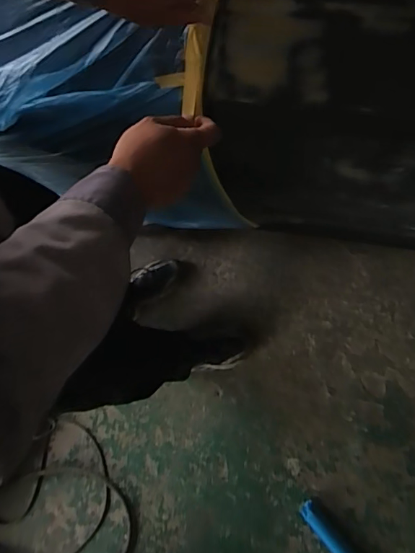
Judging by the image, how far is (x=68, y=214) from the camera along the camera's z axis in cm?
37.7

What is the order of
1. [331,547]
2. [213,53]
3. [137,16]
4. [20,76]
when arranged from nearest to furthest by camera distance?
1. [137,16]
2. [213,53]
3. [20,76]
4. [331,547]

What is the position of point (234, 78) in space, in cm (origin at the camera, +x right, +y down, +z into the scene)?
(3.2, -22.4, 44.4)

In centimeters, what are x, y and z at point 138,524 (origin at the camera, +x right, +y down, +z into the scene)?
(-15.8, 60.6, 115.2)

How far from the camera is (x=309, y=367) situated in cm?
119.6

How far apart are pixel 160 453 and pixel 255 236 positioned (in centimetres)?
65.4

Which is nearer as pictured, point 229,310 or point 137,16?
point 137,16

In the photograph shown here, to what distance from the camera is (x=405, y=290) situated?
115.8 centimetres

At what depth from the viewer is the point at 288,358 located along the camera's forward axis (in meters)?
1.21

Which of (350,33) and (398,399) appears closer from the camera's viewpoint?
(350,33)

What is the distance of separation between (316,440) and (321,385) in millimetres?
144

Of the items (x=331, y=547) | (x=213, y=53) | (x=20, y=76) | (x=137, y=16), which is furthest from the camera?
(x=331, y=547)

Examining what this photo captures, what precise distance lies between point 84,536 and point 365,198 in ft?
3.56

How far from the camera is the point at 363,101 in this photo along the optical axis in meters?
0.42

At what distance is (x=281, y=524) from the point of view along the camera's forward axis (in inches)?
44.75

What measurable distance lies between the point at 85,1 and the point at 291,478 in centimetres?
115.9

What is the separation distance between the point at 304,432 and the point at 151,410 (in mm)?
422

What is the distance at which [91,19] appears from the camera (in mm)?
450

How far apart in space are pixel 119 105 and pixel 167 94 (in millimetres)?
70

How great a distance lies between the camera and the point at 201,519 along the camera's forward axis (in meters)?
1.16

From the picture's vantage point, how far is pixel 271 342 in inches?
48.03

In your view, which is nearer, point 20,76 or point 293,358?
point 20,76

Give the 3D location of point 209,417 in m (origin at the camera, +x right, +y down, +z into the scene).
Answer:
(0.017, 0.377, 1.198)
